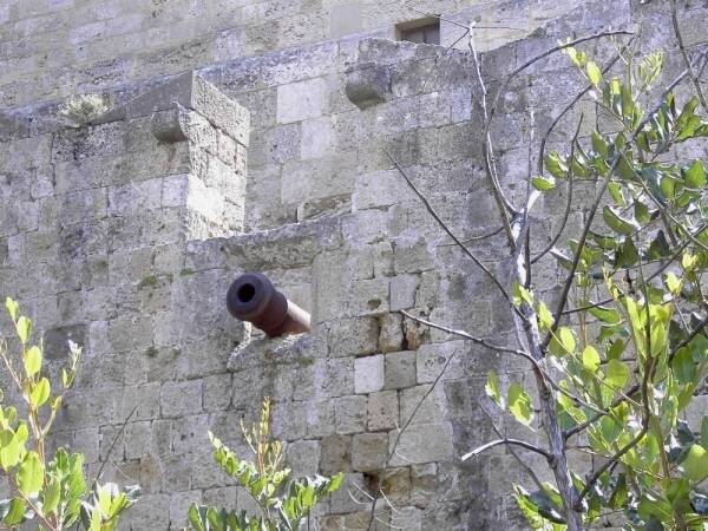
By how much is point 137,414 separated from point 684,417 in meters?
3.33

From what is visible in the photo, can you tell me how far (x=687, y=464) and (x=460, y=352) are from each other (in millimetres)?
6092

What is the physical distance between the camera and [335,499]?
49.8ft

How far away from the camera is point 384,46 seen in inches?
709

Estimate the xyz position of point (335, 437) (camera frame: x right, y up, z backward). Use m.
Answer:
(-0.08, -0.72, -15.43)

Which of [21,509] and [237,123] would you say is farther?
[237,123]

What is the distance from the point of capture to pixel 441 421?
49.2ft

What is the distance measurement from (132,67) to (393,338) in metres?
9.79

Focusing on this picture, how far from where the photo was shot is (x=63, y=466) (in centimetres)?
966

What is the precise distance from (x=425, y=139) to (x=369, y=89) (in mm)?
383

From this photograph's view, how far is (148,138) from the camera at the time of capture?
1750 centimetres

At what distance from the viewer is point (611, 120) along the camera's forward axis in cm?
1532

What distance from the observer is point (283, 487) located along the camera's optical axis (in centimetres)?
1467

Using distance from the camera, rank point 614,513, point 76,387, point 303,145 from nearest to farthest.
point 614,513 < point 76,387 < point 303,145

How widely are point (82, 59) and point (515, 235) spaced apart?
12.3m

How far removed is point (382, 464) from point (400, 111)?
1954 mm

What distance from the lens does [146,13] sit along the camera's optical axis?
25.3m

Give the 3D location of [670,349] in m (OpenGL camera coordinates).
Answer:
(0.99, -0.26, -11.59)

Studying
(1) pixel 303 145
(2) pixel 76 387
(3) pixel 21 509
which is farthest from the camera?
(1) pixel 303 145

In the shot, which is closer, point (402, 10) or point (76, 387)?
point (76, 387)

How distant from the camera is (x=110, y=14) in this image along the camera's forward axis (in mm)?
25641

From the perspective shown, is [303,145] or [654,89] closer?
[654,89]

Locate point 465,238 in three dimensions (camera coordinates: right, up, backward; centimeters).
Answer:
(47, 11, -1549)
